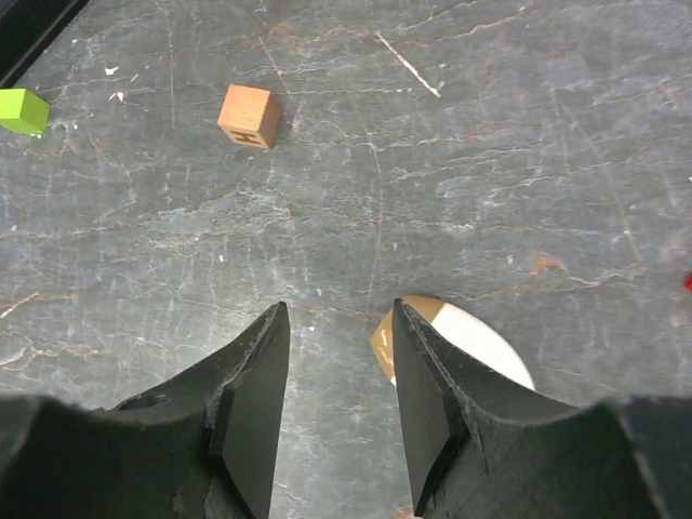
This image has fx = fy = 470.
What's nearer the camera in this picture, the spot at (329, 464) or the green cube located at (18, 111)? spot at (329, 464)
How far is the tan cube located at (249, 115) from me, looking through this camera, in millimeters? 306
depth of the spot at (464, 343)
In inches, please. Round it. 10
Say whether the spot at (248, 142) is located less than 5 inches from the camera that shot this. No.
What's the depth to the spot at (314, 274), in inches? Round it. 12
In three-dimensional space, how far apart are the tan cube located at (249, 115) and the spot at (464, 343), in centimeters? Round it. 20
